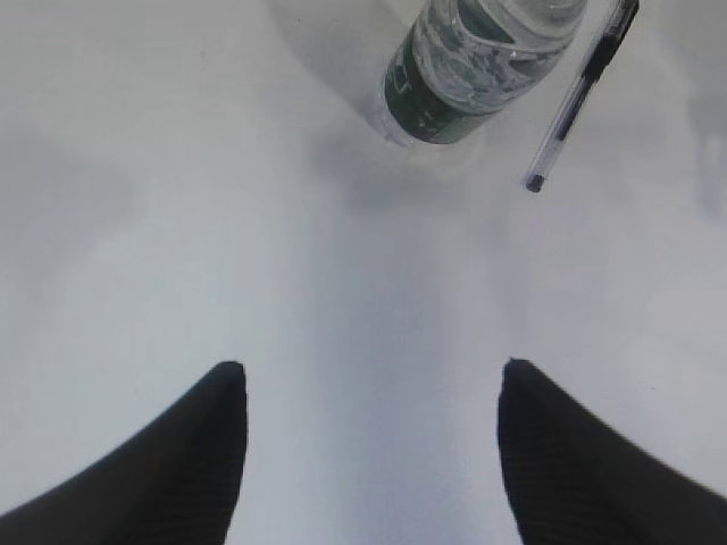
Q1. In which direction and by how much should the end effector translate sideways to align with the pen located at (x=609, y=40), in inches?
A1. Close to 6.0 inches to the right.

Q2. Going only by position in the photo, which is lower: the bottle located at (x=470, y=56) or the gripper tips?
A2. In the photo, the gripper tips appear lower than the bottle located at (x=470, y=56).

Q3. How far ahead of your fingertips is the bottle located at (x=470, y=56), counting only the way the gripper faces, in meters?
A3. Still 0.139 meters.

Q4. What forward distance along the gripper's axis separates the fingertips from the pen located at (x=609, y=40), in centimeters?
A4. Looks like 28.7 centimeters.

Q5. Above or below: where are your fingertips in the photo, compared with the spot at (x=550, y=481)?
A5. In the photo, the fingertips are above the spot at (x=550, y=481).

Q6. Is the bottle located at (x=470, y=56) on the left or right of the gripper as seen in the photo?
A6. Right for the bottle located at (x=470, y=56).

